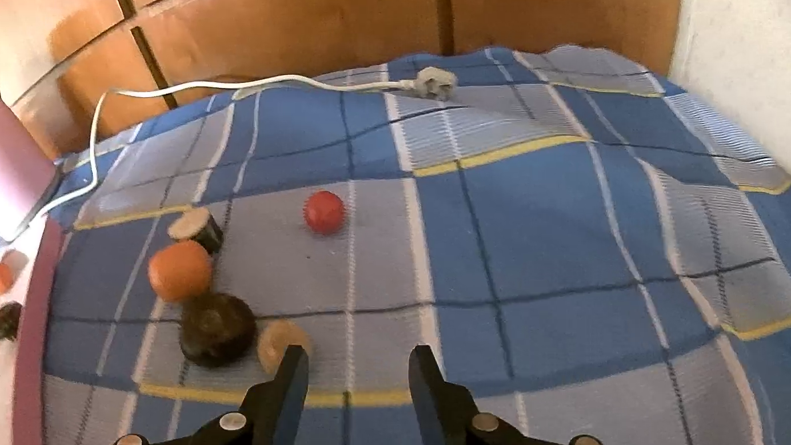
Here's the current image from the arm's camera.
Which lies at a shorter distance from the camera: the dark round fruit @ 216,328 or the red tomato @ 324,212?
Answer:
The dark round fruit.
Looking at the picture, what's the actual width of the red tomato @ 324,212?
Answer:
28 mm.
what is distance of the worktop @ 536,262 to the camera
Answer:
182 mm.
